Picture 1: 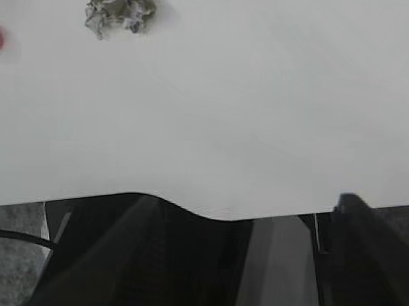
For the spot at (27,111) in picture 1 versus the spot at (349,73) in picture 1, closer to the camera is the spot at (349,73) in picture 1.
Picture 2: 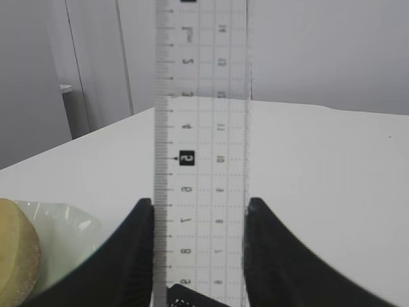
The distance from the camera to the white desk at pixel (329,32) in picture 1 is 27.4 cm.
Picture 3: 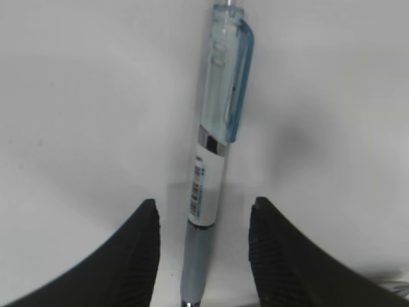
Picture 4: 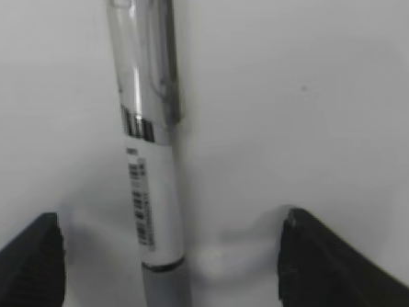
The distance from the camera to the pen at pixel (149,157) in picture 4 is 11.0 cm.
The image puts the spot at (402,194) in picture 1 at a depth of 28.9 cm.
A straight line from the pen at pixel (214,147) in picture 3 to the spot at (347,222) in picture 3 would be 6.8 cm long.
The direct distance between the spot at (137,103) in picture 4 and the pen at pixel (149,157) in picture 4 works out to 1.4 cm.
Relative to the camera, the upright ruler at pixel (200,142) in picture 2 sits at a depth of 11.3 cm.
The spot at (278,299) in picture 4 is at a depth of 12.9 cm.
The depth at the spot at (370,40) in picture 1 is 27.0 cm.
